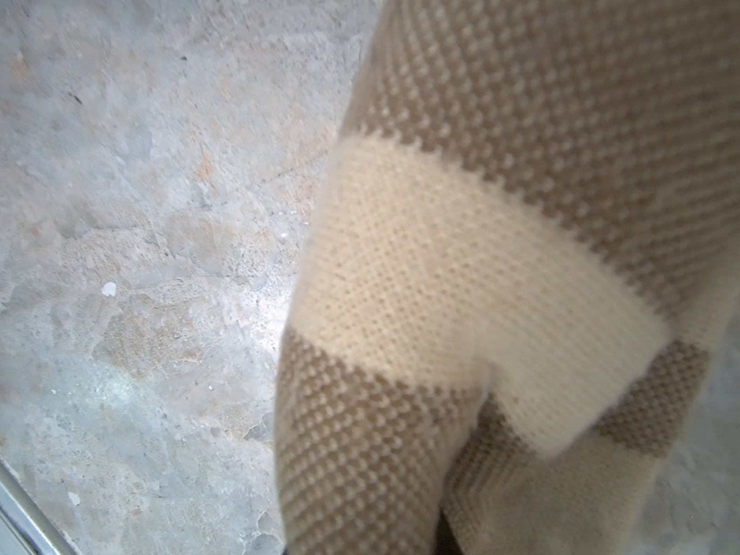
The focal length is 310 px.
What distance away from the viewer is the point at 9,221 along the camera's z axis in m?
0.166

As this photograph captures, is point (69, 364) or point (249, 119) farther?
point (69, 364)

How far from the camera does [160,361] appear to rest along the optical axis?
147mm

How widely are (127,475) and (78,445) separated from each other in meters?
0.033

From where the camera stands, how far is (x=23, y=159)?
0.532ft

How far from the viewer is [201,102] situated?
136 mm

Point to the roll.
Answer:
(493, 240)

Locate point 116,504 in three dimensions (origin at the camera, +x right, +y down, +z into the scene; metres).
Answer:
(-0.130, 0.109, 0.157)

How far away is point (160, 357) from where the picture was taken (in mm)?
146

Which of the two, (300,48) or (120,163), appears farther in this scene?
(120,163)

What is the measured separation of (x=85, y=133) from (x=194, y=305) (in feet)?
0.313

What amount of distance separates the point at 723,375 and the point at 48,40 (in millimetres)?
304

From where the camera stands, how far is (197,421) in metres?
0.143

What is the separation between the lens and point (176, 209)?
0.463 feet

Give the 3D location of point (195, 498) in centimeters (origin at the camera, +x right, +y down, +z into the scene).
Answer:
(-8.2, 9.7, 14.5)

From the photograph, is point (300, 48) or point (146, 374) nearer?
point (300, 48)

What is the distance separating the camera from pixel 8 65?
16.2 centimetres
